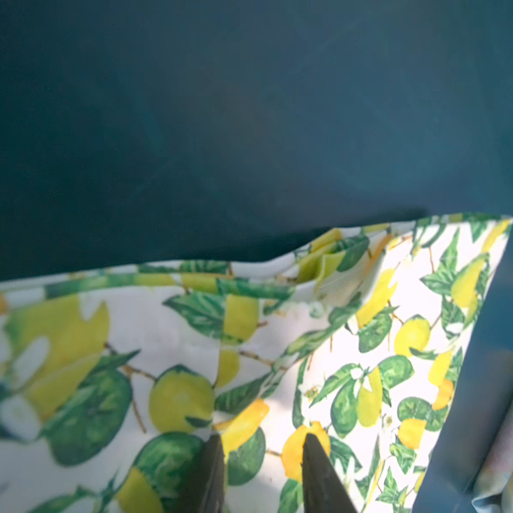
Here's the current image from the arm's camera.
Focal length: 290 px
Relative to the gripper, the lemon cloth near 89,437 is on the left.
